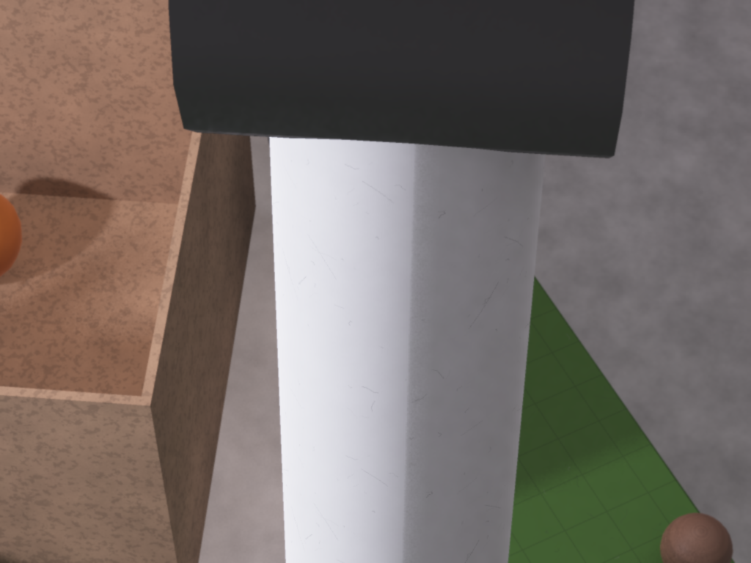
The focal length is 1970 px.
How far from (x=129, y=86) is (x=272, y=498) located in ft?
0.85

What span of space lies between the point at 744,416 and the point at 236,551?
3.468 feet

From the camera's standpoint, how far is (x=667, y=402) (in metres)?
2.07

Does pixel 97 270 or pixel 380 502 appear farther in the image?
pixel 97 270

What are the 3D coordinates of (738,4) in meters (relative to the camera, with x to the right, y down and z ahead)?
(0.447, -0.341, 2.425)

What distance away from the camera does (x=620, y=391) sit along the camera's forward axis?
2.08 meters

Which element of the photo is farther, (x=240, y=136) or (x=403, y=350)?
(x=240, y=136)

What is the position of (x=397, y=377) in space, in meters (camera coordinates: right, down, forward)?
(0.005, 0.024, 0.489)

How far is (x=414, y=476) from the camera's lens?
20.33 inches

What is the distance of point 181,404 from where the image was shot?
100.3cm

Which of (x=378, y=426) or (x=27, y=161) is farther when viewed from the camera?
(x=27, y=161)

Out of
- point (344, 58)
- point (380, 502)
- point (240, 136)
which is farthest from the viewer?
point (240, 136)

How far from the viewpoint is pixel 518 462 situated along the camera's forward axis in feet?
3.77

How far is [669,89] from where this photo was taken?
234.1 cm

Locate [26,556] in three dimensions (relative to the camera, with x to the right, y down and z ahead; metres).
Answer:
(-0.183, 0.144, 1.034)

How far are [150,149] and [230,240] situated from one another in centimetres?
10.5

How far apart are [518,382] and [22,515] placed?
53.3cm

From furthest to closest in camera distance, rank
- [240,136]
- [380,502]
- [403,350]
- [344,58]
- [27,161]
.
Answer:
[27,161], [240,136], [380,502], [403,350], [344,58]

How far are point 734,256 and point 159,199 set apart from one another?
107.4cm

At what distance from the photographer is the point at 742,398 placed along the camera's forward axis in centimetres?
207.4

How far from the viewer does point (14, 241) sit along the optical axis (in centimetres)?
119.5

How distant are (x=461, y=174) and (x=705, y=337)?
1712mm

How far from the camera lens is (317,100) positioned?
417mm
